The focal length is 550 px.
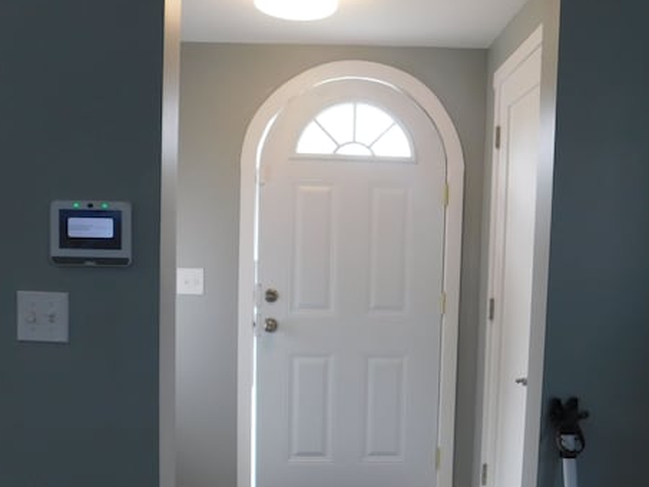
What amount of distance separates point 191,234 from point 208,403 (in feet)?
2.67

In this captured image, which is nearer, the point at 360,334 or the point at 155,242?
the point at 155,242

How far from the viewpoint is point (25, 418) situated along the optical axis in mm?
1269

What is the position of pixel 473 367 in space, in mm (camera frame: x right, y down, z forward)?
(733, 609, 2620)

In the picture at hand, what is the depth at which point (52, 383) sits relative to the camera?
1264 mm

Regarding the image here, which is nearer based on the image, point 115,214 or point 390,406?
point 115,214

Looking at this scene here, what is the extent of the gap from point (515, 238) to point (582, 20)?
1045 millimetres

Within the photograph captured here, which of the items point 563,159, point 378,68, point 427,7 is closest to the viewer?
point 563,159

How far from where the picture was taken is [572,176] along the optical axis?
1185 mm

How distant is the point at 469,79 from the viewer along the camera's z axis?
2.61m

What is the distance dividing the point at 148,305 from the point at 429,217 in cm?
167

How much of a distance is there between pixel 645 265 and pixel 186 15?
2.01 meters

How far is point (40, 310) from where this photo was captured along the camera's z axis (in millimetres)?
1259

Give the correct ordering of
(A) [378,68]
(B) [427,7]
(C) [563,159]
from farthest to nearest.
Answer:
(A) [378,68] > (B) [427,7] > (C) [563,159]

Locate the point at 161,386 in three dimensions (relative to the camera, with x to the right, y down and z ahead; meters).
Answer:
(-0.36, 0.32, 1.24)

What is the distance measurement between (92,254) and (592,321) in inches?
44.0

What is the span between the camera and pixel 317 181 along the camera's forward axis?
2.64m

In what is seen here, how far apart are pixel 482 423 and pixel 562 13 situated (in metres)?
1.87

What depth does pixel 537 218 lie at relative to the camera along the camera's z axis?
126 centimetres

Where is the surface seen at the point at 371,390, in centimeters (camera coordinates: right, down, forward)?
(23, 72, 264)

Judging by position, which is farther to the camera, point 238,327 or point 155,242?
point 238,327

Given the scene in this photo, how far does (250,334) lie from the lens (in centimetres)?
263

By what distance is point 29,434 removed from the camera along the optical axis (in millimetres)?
1268
